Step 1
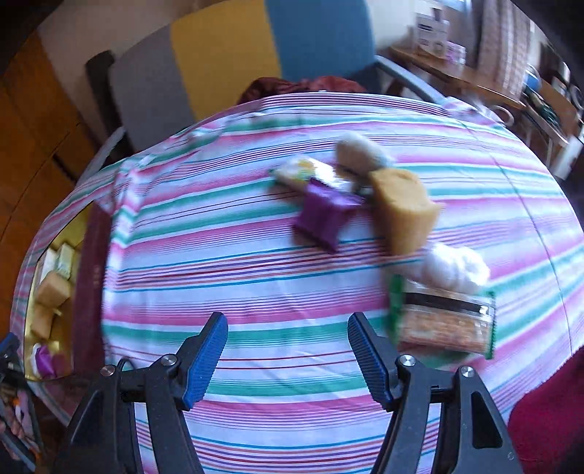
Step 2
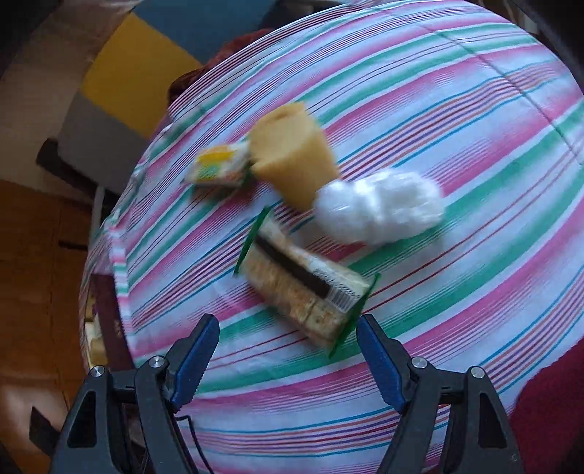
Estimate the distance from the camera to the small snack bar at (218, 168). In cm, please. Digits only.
20.9

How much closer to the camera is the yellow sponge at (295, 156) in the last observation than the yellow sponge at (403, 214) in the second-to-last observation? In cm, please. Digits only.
3.4

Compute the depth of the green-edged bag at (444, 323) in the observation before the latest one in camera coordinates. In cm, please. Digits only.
13.5

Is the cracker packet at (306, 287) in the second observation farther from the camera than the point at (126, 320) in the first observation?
no

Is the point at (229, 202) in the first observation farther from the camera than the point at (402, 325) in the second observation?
yes

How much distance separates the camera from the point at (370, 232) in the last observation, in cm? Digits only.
11.5

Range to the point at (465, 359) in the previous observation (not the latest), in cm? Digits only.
13.2

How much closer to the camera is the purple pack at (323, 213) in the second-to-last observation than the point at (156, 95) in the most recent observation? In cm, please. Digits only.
37.4

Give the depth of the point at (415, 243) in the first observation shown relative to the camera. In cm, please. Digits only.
18.1

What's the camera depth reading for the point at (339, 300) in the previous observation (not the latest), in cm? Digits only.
18.5

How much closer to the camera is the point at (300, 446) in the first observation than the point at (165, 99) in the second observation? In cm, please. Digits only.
47.3

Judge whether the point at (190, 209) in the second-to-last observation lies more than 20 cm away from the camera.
yes

